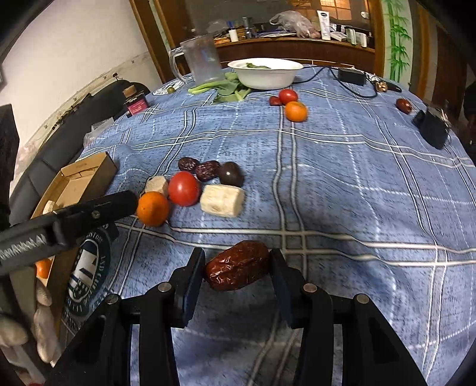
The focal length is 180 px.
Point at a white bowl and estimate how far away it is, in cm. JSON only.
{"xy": [280, 75], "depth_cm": 26.3}
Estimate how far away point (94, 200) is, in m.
0.09
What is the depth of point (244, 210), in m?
0.16
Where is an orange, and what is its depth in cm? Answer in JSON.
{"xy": [294, 110], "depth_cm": 21.3}
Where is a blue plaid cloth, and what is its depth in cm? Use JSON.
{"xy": [372, 210], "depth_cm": 12.2}
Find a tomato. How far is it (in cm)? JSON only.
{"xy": [184, 186], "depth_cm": 15.8}
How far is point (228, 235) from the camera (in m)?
0.15
